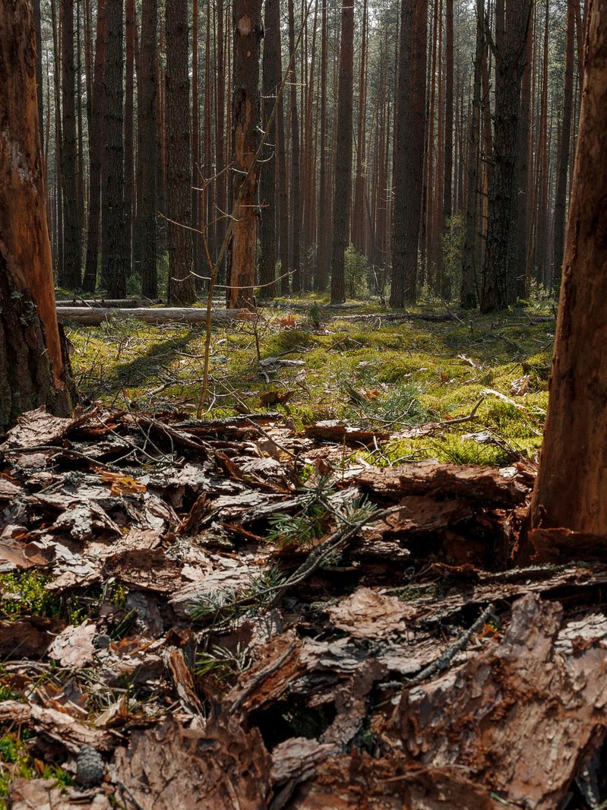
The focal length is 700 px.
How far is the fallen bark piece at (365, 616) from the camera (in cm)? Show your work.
Edge pixels: (328, 608), (403, 632)
Real size ≈ 22.3 cm
Apparent size = √((403 - 328)² + (632 - 608)²) = 79 px
Distance from the camera = focal length × real size / apparent size = 700 × 22.3 / 79 = 197.6 cm
